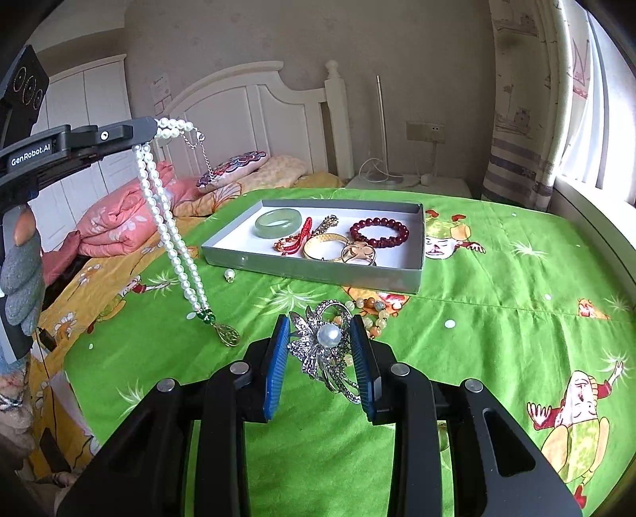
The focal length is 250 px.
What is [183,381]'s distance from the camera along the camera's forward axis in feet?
0.61

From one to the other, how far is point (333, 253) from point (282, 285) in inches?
3.16

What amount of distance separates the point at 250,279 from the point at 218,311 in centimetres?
5.9

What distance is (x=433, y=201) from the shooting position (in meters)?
0.42

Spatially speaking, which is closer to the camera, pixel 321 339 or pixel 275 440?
pixel 321 339

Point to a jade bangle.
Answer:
(278, 222)

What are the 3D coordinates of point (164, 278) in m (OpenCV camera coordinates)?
(-0.248, 0.025, 0.333)

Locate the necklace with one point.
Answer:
(174, 238)

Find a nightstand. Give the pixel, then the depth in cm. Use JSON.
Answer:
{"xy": [405, 183], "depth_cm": 90.9}

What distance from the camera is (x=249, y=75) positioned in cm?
96.0

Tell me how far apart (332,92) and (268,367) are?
1.14 metres

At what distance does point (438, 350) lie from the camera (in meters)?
0.18

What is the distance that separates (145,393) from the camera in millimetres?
172

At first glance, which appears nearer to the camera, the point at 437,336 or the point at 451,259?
the point at 437,336

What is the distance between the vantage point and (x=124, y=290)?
0.32 meters

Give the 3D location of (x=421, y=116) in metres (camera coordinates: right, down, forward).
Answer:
(0.441, -0.635, 0.857)

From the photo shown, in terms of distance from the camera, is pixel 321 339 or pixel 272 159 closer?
pixel 321 339

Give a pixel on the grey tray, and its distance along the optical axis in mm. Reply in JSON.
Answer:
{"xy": [318, 271], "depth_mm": 267}

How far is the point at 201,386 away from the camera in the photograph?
0.227ft

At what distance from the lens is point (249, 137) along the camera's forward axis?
1.19 m

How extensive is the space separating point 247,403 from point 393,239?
281mm

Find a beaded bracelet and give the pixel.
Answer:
(371,312)

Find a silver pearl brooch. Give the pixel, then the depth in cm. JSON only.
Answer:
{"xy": [327, 344], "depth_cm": 11.0}
